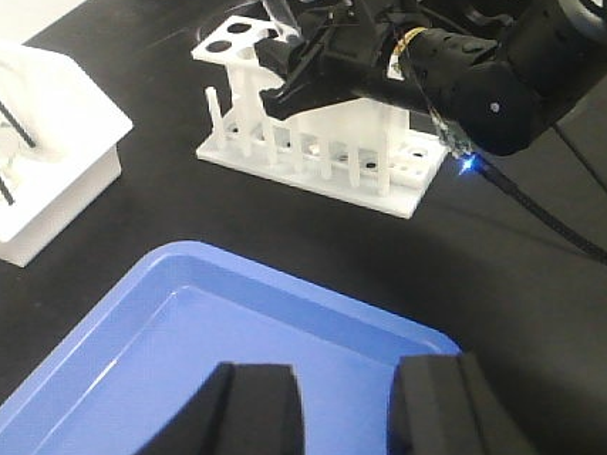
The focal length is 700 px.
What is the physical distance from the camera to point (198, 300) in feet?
1.775

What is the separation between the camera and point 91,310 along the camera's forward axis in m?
0.546

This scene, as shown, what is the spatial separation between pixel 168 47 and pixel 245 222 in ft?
1.027

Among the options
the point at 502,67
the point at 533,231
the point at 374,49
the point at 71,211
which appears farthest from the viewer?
the point at 71,211

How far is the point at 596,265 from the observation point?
526 millimetres

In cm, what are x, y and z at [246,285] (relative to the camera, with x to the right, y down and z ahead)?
(-4.1, 4.3, 52.0)

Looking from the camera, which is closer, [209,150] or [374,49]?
[374,49]

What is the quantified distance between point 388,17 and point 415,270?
0.193 metres

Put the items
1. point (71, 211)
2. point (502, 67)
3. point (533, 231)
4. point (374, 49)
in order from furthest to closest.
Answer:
point (71, 211)
point (533, 231)
point (374, 49)
point (502, 67)

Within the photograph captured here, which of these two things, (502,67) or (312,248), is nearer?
(502,67)

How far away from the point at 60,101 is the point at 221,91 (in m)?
0.169

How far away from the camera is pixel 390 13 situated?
464 mm

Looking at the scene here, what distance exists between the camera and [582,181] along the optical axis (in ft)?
1.935

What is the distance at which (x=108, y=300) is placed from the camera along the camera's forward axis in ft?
1.689

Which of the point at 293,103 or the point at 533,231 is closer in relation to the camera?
the point at 293,103

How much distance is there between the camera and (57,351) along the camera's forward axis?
0.490m

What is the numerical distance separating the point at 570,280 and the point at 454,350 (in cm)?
13.1

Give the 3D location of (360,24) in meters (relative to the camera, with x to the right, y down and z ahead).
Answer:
(0.038, -0.134, 0.461)

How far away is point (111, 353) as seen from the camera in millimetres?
510

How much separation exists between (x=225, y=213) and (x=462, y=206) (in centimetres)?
20.3

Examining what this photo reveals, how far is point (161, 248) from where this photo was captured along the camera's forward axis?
545mm

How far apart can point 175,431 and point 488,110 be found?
13.65 inches

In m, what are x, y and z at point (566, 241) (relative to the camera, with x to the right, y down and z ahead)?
(0.209, 0.011, 0.546)
